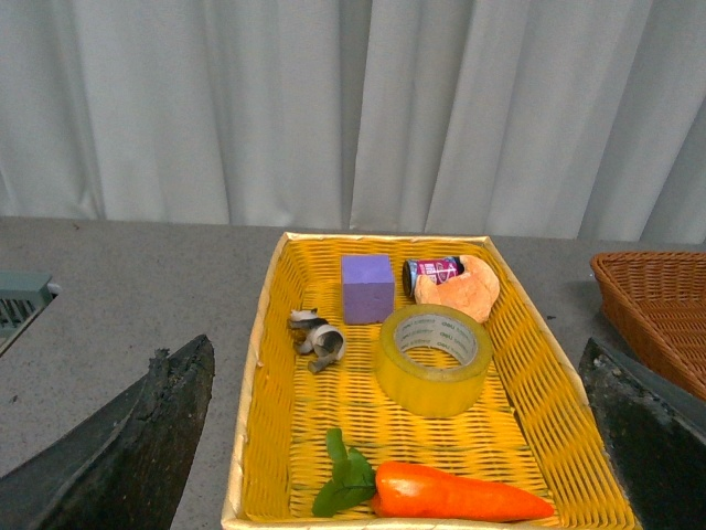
<question>How far back from the lens is the surface at 690,433?
a: 14.6 cm b: 30.2 cm c: 7.0 cm</question>
<answer>c</answer>
<question>Is it the surface at 408,215 or the surface at 485,125 that's closer to the camera?
a: the surface at 408,215 b: the surface at 485,125</question>
<answer>b</answer>
<question>What's the camera depth reading for the surface at 305,162?
a: 66.3 cm b: 31.9 cm c: 15.4 cm d: 7.4 cm</question>
<answer>a</answer>
